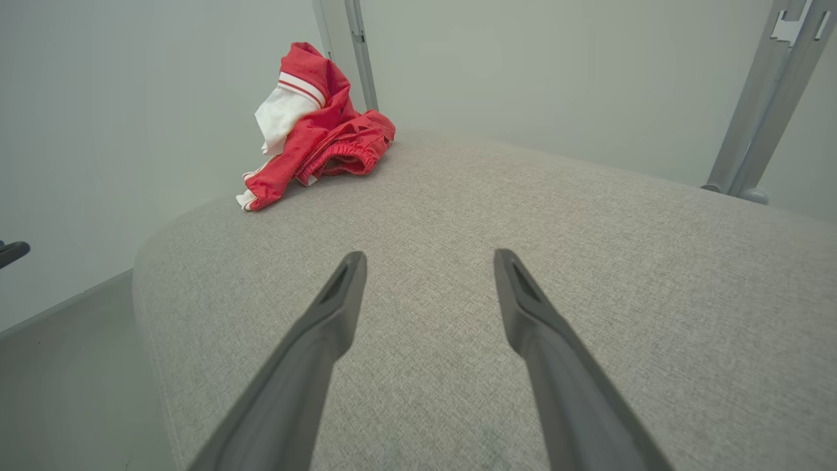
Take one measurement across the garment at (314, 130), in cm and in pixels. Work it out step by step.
Physical span ≈ 20.7 cm
Edges: (258, 209), (349, 83)
Apparent span = sqrt((349 - 258)^2 + (209 - 83)^2) = 155 px
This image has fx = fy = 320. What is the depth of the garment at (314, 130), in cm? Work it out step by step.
Depth = focal length * physical span / apparent span = 320 * 20.7 / 155 = 42.7 cm
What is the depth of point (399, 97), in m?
1.036
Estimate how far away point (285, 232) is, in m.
0.343
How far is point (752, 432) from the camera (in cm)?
13.7
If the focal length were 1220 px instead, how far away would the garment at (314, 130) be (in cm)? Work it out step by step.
Depth = focal length * physical span / apparent span = 1220 * 20.7 / 155 = 162.9 cm
